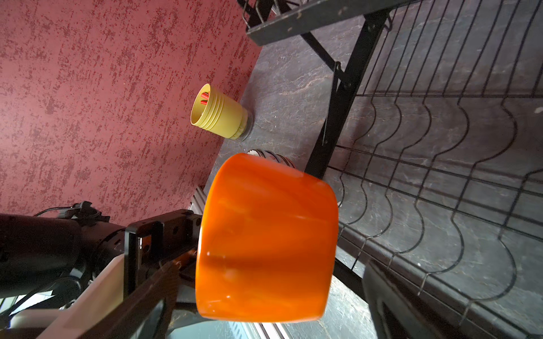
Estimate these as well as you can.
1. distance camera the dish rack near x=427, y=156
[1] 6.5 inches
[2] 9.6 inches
[2]
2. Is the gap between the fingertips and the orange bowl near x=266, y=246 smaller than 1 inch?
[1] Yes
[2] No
[1]
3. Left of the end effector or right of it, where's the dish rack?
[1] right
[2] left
[1]
